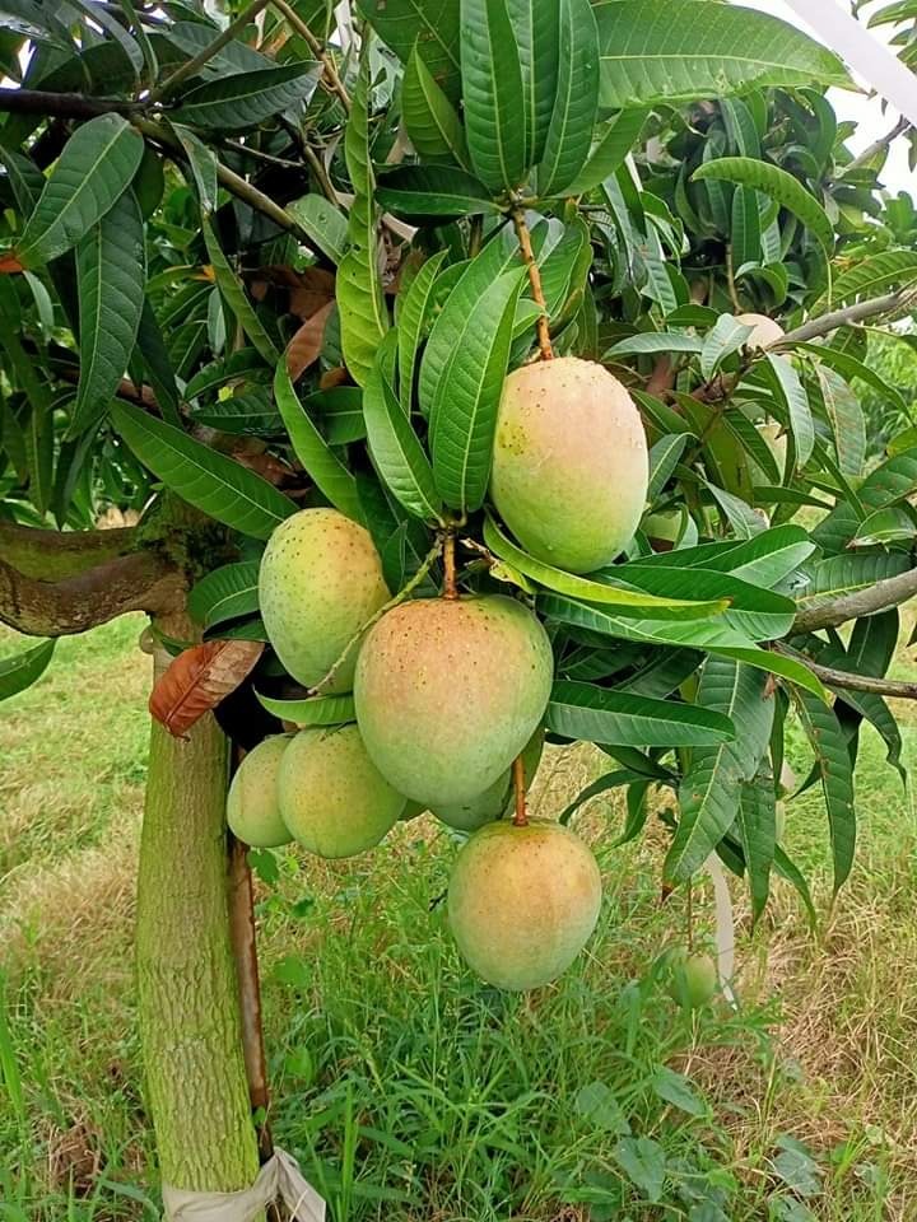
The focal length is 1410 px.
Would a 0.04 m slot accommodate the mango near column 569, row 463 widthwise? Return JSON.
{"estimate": false}

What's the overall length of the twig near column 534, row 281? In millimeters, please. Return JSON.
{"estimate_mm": 80}

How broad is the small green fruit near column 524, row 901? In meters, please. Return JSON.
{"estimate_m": 0.087}

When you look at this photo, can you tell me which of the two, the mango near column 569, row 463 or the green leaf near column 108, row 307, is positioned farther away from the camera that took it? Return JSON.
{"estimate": "green leaf"}

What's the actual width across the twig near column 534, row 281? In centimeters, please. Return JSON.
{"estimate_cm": 0.5}

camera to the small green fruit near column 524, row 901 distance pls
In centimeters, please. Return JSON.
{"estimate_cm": 79.3}

